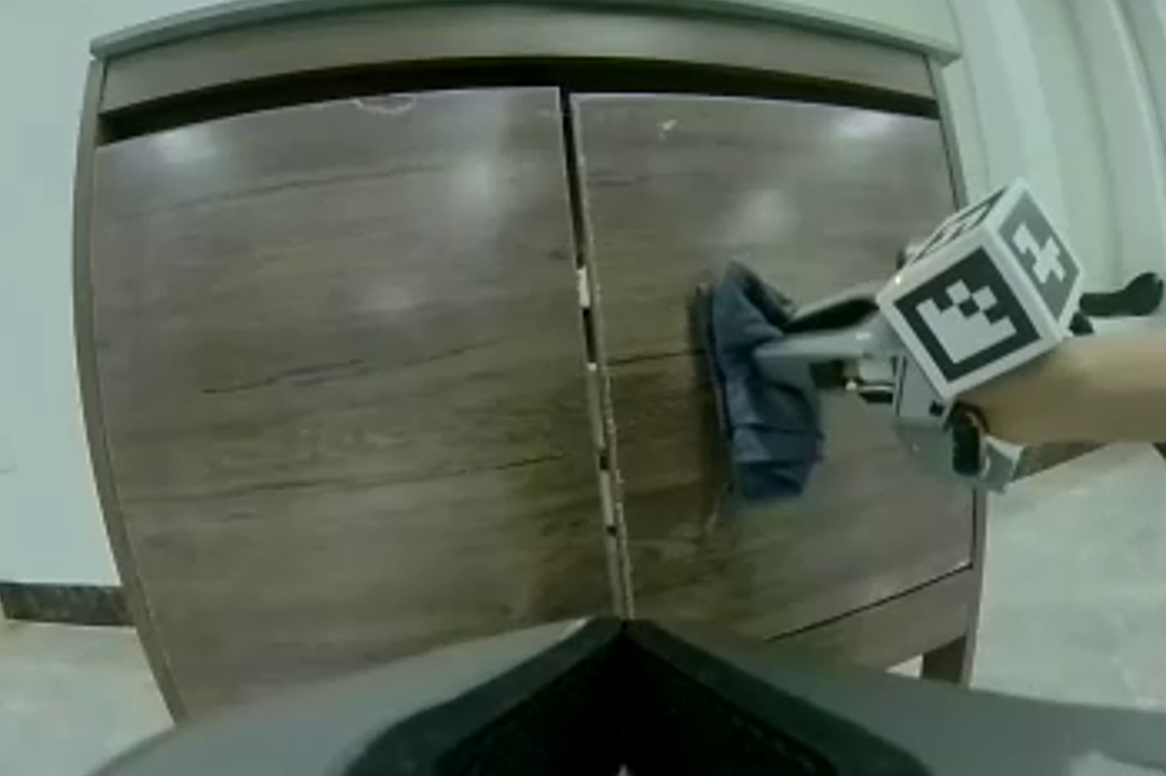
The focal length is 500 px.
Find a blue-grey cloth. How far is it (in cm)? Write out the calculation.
Position in the image: (771, 421)
Edge pixels: (734, 263), (788, 497)
Size in pixels = √((788 - 734)² + (497 - 263)²) = 240 px
Actual size ≈ 16.6 cm
Depth = focal length · actual size / size in pixels = 500 · 16.6 / 240 = 34.6 cm
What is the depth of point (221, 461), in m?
0.29
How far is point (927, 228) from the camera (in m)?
0.40
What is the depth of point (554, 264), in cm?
33.5
